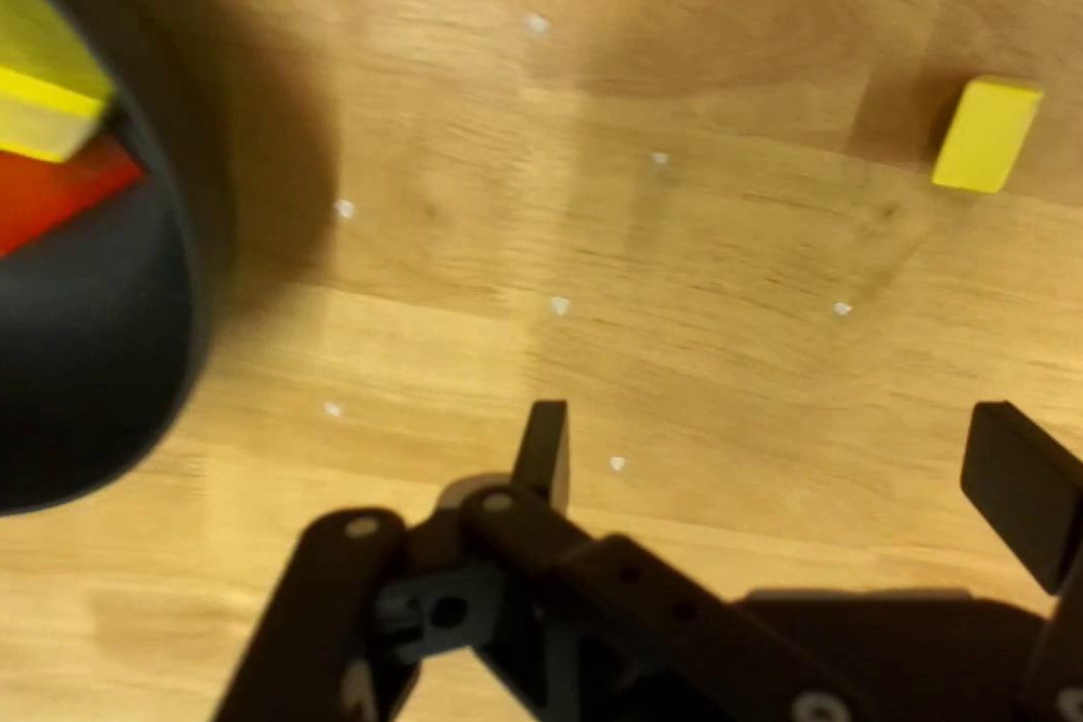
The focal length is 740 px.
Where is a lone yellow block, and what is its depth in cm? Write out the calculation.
Pixel: (986, 133)
Edges: (949, 121), (1022, 151)
Span in the image = sqrt((1022 - 949)**2 + (151 - 121)**2) = 79 px
Real span ~ 2.3 cm
Distance = focal length * real span / span in the image = 740 * 2.3 / 79 = 21.5 cm
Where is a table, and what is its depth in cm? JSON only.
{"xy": [719, 332], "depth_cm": 25.4}
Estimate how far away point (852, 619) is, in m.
0.092
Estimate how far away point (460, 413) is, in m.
0.268
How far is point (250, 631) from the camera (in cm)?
32.4
